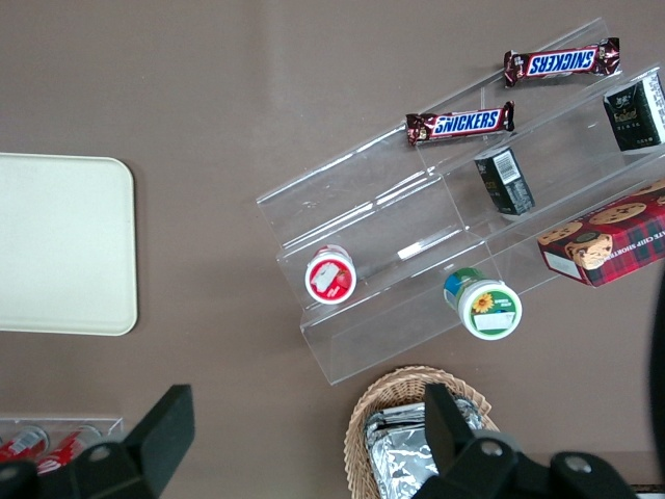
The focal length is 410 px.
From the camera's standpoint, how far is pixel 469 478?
92 mm

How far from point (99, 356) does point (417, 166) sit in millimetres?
540

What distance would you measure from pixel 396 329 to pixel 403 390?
106 mm

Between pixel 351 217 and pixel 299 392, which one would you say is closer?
pixel 351 217

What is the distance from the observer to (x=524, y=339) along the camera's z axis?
600mm

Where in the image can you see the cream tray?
[57,244]

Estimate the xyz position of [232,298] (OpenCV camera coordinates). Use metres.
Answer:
(-0.154, 0.076, 0.596)

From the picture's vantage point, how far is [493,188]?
1.543 feet

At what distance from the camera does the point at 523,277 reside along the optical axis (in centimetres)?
54.1

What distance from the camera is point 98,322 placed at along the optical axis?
0.605 m

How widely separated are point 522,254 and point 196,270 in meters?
0.433

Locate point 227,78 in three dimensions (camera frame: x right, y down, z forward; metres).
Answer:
(-0.148, -0.222, 0.547)

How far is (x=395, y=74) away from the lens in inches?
21.34

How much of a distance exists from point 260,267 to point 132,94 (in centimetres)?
28.7

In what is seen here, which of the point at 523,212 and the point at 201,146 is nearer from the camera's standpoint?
the point at 523,212

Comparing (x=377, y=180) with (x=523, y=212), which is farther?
(x=377, y=180)

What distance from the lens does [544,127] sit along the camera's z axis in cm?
54.3

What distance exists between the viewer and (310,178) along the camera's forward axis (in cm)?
56.0
